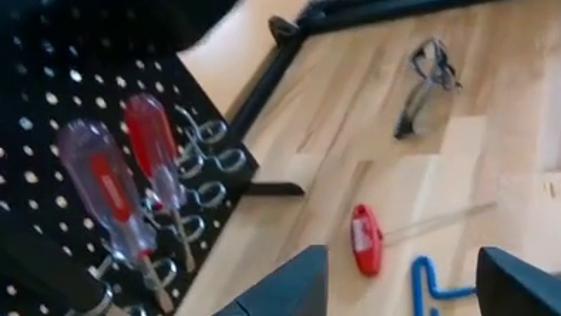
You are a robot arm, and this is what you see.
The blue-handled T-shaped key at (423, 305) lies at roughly 32.4 centimetres from the camera.
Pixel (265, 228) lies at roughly 47.2 centimetres from the camera.
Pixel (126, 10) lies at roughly 30.5 centimetres from the camera.
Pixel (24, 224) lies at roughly 27.4 centimetres from the camera.
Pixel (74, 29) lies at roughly 34.1 centimetres from the camera.
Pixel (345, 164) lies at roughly 48.4 centimetres from the camera.
